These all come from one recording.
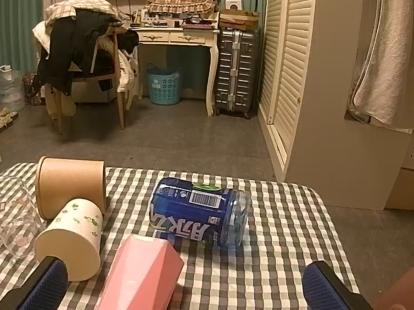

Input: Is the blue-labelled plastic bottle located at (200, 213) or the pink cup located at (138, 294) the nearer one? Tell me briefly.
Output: That's the pink cup.
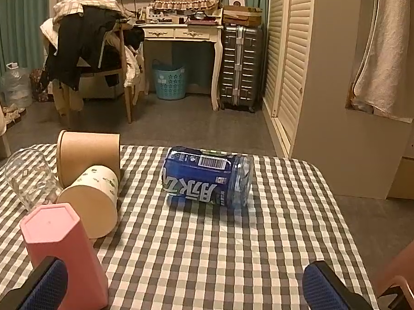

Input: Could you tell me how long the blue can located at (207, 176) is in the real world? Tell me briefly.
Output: My estimate is 0.112 metres.
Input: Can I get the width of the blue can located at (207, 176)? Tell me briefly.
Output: I'd put it at 0.066 metres.
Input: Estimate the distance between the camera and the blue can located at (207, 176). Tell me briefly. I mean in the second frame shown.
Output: It's roughly 0.341 metres from the lens.
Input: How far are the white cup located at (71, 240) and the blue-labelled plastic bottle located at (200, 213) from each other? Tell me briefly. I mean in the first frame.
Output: ~0.138 metres
